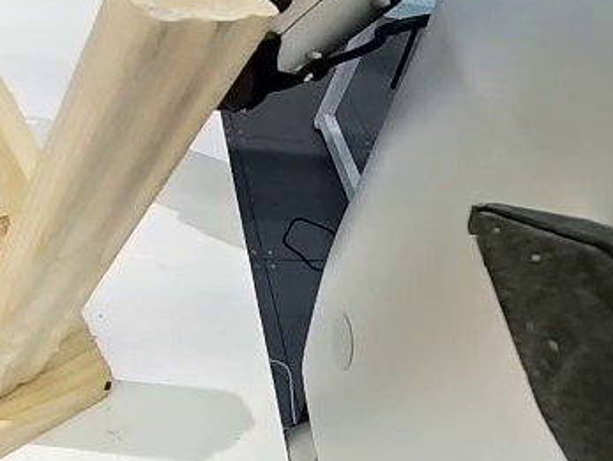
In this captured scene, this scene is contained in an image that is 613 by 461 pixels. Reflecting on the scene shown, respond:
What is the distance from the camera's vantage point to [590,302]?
0.074 meters

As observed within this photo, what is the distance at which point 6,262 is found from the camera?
0.160 m

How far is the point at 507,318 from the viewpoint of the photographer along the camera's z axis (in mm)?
92

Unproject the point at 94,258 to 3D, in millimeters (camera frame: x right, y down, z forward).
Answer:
(-69, 9, 168)

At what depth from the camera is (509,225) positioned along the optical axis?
90mm

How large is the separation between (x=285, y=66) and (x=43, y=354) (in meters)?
0.210

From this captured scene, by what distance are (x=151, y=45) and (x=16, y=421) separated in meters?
0.192

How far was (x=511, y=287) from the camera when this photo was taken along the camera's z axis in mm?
91

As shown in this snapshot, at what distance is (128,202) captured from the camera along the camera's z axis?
150 mm

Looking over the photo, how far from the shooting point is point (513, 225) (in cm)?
9.0

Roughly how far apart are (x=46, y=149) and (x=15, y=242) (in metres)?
0.039

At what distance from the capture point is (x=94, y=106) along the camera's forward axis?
115 millimetres

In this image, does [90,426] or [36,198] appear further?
[90,426]

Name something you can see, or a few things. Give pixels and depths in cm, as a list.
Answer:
- standing leg (106, 172): 13.3 cm

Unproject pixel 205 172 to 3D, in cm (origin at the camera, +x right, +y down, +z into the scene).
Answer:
(-7.8, -4.5, 40.4)

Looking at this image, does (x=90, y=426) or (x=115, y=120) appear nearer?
(x=115, y=120)

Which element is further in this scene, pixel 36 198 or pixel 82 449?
pixel 82 449
